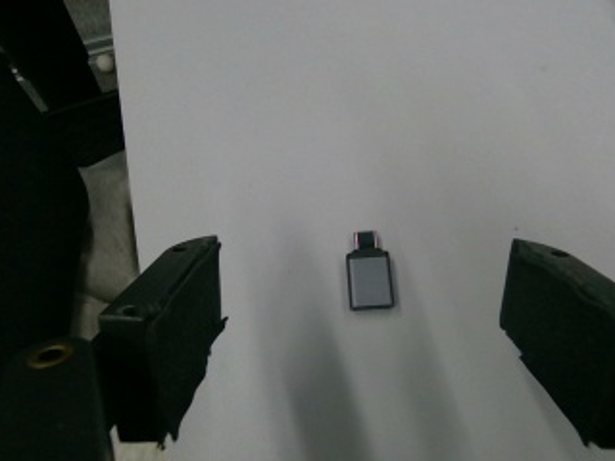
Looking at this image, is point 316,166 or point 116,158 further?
point 116,158

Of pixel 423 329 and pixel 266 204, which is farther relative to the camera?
pixel 266 204

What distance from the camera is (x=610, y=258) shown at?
0.453 feet

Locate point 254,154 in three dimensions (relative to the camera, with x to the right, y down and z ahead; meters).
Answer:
(-0.021, -0.030, 0.167)

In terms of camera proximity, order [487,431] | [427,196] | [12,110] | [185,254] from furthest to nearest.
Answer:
[12,110] → [427,196] → [487,431] → [185,254]

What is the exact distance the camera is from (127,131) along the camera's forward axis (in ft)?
0.580

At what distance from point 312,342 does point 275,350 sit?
0.041 feet

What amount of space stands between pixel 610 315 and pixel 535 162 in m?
0.106

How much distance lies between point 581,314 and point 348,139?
113mm

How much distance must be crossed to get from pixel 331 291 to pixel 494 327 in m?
0.055

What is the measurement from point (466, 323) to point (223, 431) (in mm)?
85

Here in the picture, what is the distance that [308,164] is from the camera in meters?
0.163

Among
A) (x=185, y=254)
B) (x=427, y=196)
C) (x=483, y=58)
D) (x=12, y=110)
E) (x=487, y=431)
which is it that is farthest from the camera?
(x=12, y=110)

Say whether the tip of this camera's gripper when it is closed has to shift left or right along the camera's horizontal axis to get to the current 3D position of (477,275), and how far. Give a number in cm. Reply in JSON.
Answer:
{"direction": "right", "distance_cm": 4.6}

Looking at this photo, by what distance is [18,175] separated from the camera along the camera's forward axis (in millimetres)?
199

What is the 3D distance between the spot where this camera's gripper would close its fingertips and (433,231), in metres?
0.049

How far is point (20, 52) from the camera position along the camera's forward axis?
374 mm

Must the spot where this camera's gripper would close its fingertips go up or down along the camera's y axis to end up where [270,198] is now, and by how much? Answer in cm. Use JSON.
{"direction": "up", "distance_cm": 1.9}

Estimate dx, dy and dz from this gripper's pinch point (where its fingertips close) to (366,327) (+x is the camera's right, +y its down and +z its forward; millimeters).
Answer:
(7, 26, 27)

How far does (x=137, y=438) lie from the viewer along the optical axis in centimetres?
7.2

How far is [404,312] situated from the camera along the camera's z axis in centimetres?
13.9

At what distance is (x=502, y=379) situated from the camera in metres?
0.128

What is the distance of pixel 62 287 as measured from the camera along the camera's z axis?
0.690 ft

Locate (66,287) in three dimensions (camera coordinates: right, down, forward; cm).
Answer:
(-12.2, 2.9, 21.4)

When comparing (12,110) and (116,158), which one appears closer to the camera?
(12,110)

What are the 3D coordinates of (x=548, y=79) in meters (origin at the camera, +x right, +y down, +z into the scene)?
(0.098, -0.062, 0.166)

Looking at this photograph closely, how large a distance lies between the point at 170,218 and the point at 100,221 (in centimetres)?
12.3
